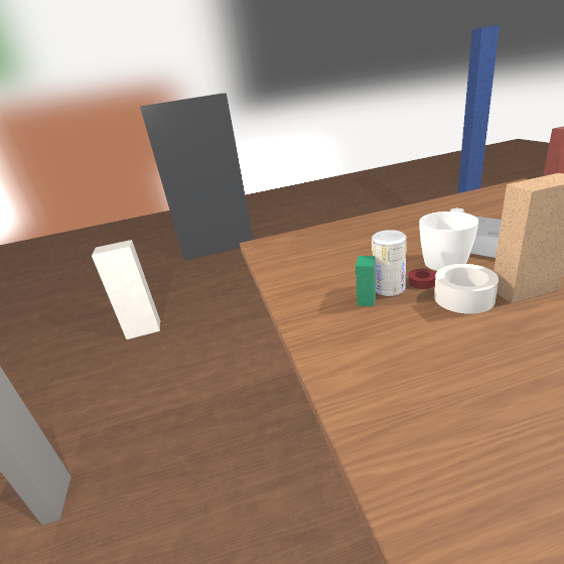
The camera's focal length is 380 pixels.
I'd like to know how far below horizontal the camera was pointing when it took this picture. ~28 deg
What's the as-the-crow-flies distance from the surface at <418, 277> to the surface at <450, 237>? ~105mm
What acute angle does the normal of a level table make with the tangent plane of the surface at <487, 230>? ~88 deg
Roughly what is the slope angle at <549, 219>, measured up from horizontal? ~90 deg
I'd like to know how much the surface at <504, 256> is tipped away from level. ~90 deg
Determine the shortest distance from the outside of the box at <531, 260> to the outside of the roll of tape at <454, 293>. ~8mm
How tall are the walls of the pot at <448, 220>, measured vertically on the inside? ~100mm
